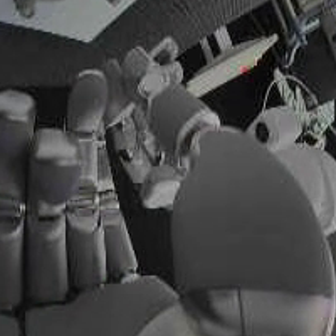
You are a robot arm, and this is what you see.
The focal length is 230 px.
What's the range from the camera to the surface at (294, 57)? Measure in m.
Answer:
Its depth is about 1.171m.
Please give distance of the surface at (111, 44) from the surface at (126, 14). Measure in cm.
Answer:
Just about 8.3cm.
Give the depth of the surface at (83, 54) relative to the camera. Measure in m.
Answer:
The surface at (83, 54) sits about 0.367m away.
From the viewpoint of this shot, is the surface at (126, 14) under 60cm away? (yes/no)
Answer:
yes
